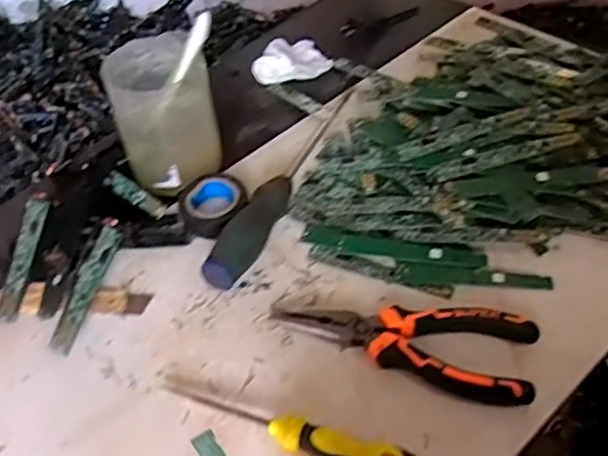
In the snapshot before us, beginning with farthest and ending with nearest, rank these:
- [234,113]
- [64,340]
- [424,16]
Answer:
[424,16] → [234,113] → [64,340]

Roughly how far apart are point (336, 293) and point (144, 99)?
0.189 m

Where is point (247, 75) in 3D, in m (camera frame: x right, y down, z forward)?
(-0.053, -0.141, 0.636)

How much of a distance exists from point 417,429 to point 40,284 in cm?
26.4

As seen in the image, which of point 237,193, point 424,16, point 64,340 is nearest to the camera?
point 64,340

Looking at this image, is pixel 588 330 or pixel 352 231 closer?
pixel 588 330

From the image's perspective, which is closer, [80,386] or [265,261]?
[80,386]

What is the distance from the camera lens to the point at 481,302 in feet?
1.478

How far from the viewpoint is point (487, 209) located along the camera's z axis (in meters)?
0.473

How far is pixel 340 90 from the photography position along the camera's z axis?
23.81 inches

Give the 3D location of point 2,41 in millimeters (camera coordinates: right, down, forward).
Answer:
(-599, -369, 1340)

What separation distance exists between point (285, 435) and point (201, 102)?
25.0 cm

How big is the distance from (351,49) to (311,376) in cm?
39.7

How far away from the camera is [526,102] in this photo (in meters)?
0.518

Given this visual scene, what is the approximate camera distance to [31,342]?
1.426ft

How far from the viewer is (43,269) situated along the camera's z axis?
1.540 feet

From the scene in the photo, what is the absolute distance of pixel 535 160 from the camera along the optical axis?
49.0 cm

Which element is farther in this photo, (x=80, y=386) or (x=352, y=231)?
(x=352, y=231)

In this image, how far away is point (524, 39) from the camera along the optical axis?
2.054ft

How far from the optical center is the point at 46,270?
46.3cm

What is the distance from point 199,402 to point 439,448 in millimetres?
139

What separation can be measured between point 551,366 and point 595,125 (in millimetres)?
188

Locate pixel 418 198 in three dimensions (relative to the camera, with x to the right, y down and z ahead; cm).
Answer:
(8.0, -2.1, 48.6)
